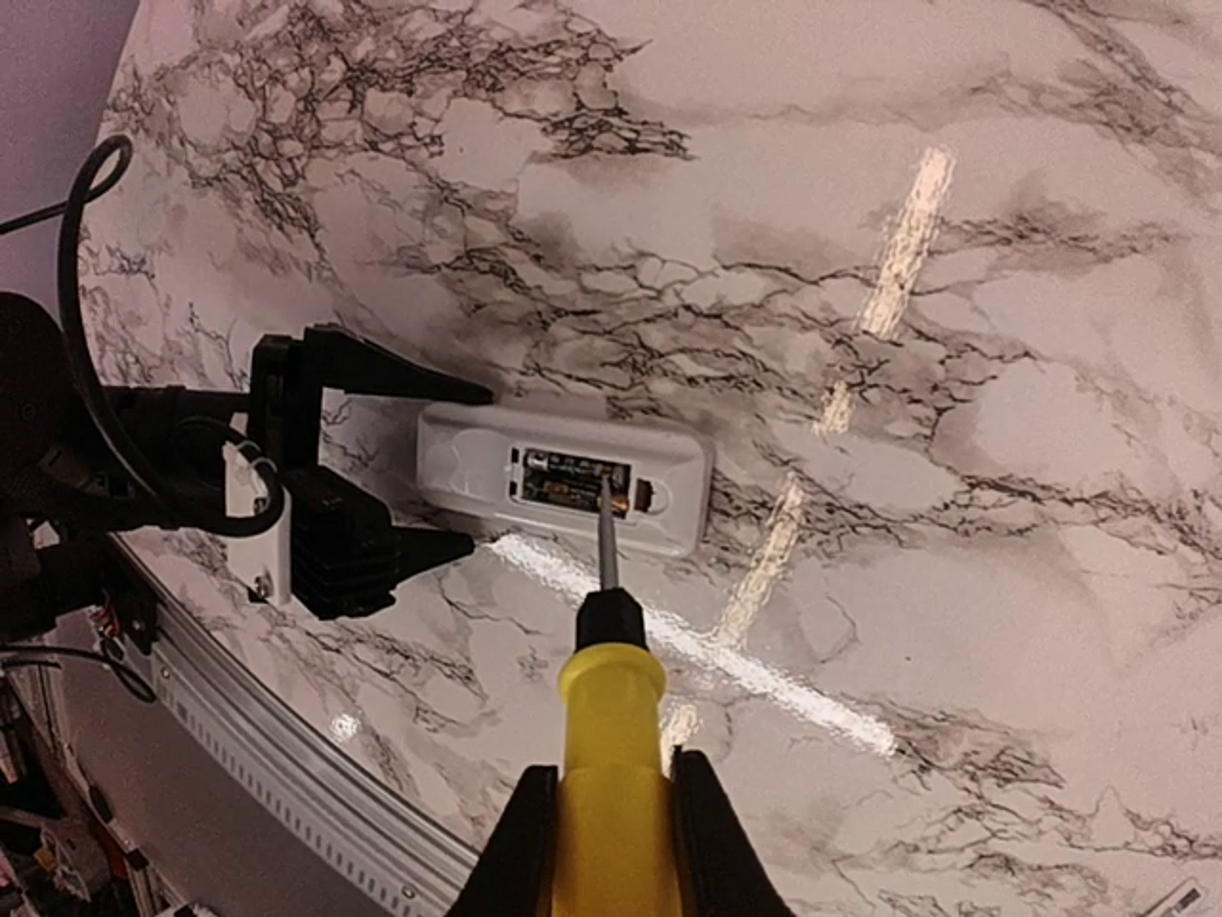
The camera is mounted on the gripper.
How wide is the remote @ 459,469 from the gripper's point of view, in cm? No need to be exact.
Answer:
5 cm
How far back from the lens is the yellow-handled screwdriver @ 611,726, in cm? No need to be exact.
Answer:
9 cm
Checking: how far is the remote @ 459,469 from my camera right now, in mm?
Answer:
276 mm
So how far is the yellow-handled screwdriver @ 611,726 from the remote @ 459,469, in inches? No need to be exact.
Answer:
8 in
